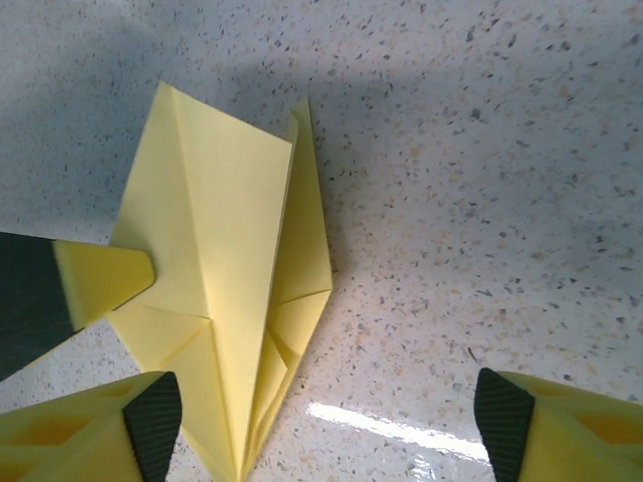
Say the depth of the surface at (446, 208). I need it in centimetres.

16 cm

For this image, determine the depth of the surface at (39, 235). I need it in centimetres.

34 cm

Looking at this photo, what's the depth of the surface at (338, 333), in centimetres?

18 cm

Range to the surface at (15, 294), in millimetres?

136 mm

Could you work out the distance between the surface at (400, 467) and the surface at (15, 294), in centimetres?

16 cm

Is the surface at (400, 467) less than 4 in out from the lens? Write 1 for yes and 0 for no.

0

